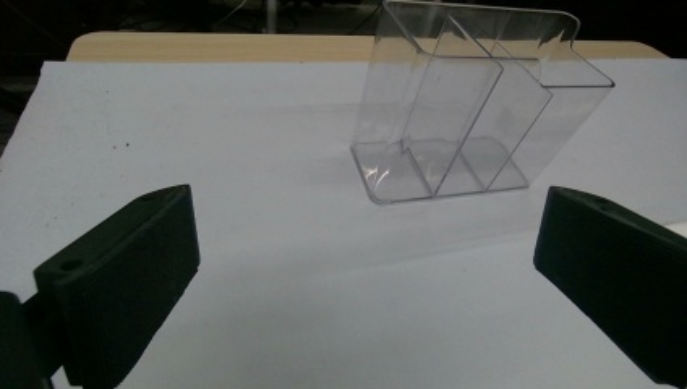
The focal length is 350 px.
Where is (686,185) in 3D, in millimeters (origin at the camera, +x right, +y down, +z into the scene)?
(269, -7, 274)

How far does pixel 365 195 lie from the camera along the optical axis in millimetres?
222

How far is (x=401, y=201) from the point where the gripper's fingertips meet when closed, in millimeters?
113

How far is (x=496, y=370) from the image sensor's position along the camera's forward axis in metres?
0.161

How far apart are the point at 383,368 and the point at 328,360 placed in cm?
2.5

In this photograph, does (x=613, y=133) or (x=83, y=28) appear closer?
(x=613, y=133)

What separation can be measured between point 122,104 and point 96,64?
0.060m

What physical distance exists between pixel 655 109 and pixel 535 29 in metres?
0.220

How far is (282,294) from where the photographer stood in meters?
0.171

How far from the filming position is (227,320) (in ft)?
0.523

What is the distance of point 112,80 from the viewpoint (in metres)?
0.260

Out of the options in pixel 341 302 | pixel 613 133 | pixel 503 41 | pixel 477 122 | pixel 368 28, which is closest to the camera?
pixel 341 302

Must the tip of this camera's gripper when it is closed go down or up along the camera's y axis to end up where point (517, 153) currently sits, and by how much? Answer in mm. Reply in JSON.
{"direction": "up", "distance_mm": 35}

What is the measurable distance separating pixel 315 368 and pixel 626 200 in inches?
9.86

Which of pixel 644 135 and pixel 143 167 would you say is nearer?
pixel 143 167

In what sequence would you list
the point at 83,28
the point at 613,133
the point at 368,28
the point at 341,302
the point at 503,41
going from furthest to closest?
the point at 368,28 → the point at 83,28 → the point at 613,133 → the point at 503,41 → the point at 341,302

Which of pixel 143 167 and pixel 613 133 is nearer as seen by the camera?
pixel 143 167

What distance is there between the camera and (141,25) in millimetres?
1501

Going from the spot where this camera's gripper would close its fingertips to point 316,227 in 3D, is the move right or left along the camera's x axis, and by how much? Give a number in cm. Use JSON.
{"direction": "left", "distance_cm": 2.5}

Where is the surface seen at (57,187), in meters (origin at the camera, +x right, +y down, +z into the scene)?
(-0.159, -0.004, 0.193)

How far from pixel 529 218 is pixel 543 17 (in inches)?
5.15

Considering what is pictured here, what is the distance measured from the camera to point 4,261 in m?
0.162

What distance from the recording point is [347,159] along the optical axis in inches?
9.52

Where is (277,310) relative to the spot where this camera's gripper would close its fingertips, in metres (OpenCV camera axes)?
(-0.041, 0.047, 0.052)

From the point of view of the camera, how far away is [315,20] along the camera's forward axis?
1.796m

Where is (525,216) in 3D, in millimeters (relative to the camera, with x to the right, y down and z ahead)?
(119, 14, 229)

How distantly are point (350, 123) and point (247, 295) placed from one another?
5.97 inches
